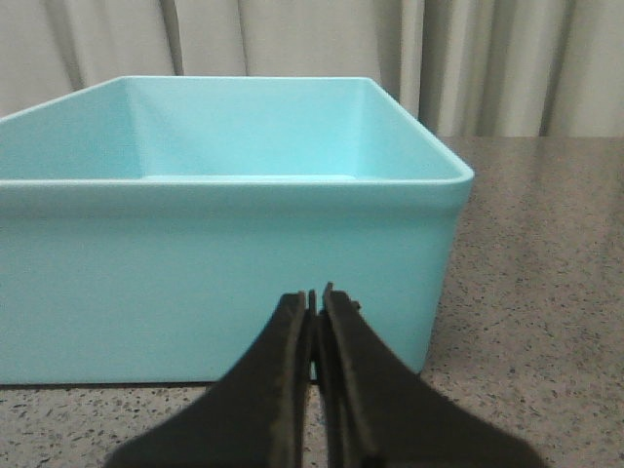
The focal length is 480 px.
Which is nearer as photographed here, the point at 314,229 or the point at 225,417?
the point at 225,417

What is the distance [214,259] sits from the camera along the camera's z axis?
0.611ft

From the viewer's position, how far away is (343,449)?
0.08 metres

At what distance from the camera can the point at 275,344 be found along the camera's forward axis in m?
0.09

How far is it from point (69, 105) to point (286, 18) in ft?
1.16

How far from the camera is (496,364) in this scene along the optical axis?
23.5 cm

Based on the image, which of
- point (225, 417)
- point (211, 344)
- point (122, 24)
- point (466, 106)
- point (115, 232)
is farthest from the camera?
point (466, 106)

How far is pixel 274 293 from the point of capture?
7.67 inches

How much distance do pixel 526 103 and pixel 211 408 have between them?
69.0cm

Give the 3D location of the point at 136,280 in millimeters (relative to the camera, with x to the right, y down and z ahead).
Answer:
(-70, 27, 190)

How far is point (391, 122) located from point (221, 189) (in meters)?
0.18

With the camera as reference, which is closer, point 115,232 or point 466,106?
point 115,232

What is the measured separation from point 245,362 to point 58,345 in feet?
0.52

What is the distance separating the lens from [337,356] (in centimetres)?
8.8

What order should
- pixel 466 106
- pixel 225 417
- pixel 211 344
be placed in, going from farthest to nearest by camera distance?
1. pixel 466 106
2. pixel 211 344
3. pixel 225 417

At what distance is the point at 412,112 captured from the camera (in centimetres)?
66.9

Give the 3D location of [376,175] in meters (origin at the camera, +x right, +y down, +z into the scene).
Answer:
(0.051, -0.029, 0.377)

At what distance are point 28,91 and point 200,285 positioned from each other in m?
0.60

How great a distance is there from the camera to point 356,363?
3.18 inches

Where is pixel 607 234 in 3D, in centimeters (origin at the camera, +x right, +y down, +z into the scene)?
(23.0, 1.7, 37.5)

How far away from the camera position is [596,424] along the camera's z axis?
0.20 m
